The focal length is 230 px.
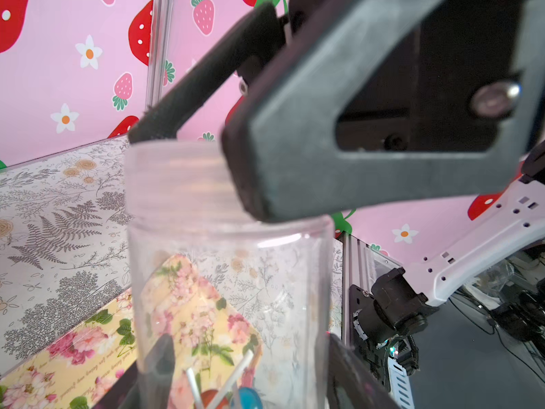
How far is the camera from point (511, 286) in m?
0.745

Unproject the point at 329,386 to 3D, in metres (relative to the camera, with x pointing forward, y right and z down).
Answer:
(0.081, 0.020, 0.060)

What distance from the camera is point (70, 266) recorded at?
31.7cm

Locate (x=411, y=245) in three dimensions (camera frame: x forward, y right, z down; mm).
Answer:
(686, 386, 110)

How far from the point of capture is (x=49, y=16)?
39.3 centimetres

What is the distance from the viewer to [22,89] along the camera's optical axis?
394 millimetres

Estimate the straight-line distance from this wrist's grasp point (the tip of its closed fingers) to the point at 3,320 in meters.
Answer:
0.361

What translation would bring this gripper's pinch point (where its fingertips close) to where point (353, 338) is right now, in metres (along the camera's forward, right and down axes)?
(0.344, 0.159, 0.182)

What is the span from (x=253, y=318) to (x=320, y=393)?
0.130ft

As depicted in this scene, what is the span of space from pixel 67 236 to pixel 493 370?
895 mm

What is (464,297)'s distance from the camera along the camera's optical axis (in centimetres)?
72.2

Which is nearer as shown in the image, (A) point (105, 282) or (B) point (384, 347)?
(A) point (105, 282)

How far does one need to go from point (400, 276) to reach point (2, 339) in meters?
0.556

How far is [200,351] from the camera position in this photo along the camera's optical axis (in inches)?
2.29

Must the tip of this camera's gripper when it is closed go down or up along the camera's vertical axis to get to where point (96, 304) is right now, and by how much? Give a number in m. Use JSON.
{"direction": "down", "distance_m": 0.081}

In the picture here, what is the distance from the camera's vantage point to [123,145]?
0.592m

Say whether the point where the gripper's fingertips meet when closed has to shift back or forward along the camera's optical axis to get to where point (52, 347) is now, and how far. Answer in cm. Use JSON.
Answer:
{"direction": "forward", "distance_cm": 14.6}

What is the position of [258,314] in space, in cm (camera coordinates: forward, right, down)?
(5.9, -0.4, 2.7)

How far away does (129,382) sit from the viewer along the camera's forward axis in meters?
0.061

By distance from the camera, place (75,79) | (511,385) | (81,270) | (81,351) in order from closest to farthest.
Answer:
(81,351), (81,270), (75,79), (511,385)

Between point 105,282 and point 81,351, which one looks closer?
point 81,351

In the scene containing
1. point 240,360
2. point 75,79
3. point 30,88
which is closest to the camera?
point 240,360

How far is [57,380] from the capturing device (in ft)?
0.736

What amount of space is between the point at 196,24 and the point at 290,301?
744mm

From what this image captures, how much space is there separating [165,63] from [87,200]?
17.82 inches

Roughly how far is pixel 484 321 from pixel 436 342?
25.4 centimetres

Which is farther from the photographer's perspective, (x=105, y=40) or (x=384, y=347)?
(x=105, y=40)
